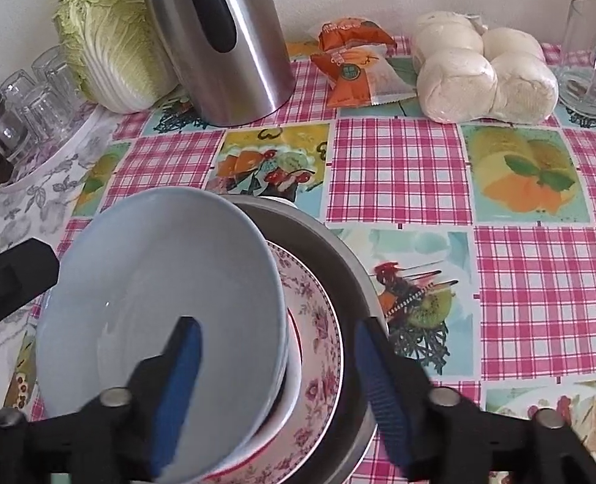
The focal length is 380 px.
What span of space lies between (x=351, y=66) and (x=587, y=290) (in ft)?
0.979

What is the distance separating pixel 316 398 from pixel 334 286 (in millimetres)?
66

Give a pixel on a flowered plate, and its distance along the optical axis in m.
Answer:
(317,330), 0.220 m

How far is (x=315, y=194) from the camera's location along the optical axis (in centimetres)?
32.8

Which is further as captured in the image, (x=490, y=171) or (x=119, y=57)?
(x=119, y=57)

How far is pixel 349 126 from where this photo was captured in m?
0.360

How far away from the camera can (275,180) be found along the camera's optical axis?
34.2 cm

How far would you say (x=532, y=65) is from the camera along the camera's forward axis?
26.9 centimetres

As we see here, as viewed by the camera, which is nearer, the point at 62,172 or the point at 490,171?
the point at 490,171

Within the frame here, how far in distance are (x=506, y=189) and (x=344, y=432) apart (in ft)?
0.786

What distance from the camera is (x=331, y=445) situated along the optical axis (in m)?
0.172

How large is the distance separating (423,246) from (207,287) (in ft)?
0.636

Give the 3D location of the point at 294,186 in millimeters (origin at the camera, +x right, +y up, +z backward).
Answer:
(-3, 50, -336)

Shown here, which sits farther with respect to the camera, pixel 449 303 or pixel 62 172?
pixel 62 172

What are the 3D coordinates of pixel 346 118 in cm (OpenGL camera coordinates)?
(5.1, 12.5, -36.7)

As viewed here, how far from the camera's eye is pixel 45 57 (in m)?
0.469

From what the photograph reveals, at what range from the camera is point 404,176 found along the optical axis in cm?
31.7

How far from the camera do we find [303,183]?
13.24 inches
